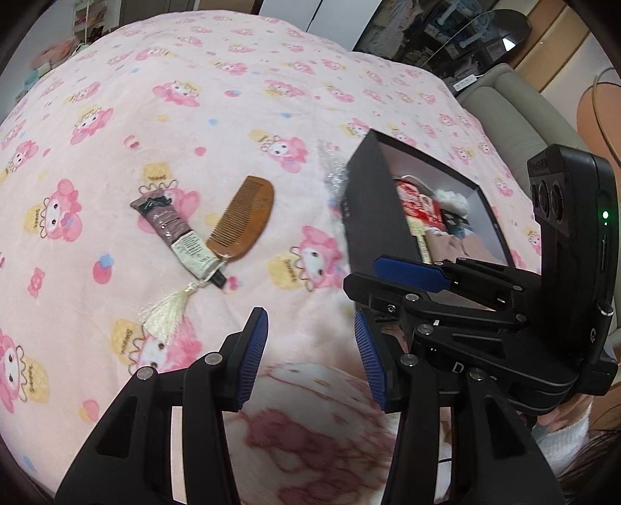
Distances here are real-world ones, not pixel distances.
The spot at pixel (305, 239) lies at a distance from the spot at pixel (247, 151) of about 15.6 centimetres.
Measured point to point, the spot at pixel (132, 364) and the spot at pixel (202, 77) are 48.2 centimetres apart.
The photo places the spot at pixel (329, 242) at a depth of 29.3 centimetres.
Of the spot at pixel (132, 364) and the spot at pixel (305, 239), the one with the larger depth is the spot at pixel (305, 239).
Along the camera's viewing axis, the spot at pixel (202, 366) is 7.0 centimetres out.
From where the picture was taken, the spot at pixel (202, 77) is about 33.7 centimetres away.
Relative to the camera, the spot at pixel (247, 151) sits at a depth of 31.0 centimetres.
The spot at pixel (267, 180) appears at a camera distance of 29.8 centimetres.
